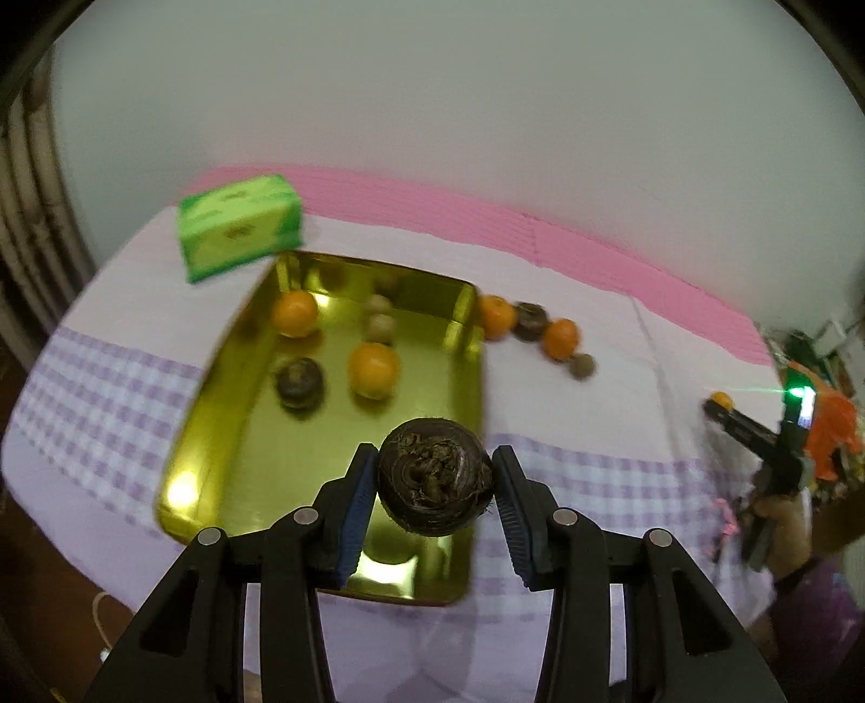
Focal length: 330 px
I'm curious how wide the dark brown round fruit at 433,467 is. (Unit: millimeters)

37 millimeters

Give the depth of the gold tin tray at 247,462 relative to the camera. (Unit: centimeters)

19.2 centimeters

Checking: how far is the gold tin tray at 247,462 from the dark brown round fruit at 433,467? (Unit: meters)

0.158 meters

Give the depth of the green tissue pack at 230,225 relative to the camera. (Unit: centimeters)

25.3 centimeters

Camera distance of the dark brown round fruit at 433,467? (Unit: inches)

4.0 inches

